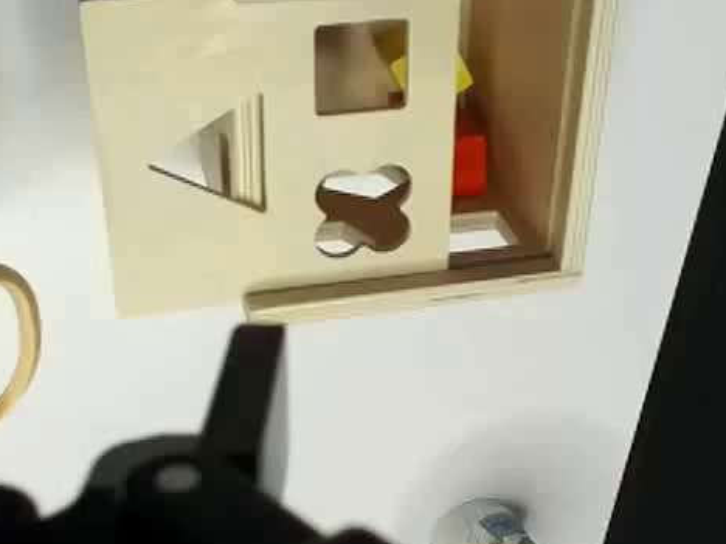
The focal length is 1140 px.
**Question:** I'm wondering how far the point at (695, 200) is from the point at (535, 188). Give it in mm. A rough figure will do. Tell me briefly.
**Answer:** About 200 mm apart.

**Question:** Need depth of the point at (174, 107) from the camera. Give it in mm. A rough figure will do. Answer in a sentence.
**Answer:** Its depth is about 397 mm.

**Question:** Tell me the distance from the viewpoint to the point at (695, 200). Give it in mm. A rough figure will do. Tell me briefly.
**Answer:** 647 mm or so.

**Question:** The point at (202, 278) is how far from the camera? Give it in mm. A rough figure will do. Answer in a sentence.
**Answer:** It's 436 mm away.

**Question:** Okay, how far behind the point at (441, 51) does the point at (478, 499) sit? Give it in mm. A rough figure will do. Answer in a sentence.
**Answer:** My estimate is 321 mm.

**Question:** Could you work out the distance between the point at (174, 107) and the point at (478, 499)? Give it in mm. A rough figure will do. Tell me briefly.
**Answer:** roughly 414 mm

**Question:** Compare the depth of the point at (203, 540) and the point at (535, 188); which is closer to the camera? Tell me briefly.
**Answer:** Going with the point at (203, 540).

